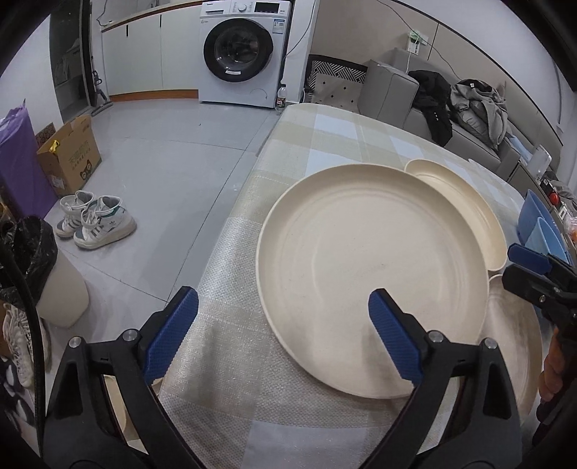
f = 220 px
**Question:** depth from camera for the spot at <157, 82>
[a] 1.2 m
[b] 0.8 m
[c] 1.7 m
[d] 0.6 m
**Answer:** [c]

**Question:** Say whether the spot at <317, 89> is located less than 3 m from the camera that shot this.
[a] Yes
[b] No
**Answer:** [a]

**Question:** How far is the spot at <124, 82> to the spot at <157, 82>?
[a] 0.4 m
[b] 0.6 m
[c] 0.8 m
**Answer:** [b]

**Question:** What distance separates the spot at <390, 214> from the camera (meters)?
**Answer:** 0.2 m.

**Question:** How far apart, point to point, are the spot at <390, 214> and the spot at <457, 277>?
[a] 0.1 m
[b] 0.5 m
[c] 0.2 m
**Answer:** [a]

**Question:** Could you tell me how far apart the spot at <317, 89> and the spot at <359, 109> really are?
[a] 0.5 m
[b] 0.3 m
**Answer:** [a]

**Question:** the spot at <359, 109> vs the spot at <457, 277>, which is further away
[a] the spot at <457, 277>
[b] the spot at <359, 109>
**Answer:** [b]

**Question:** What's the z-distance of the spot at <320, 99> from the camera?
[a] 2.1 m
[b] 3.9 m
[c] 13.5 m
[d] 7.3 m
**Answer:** [a]

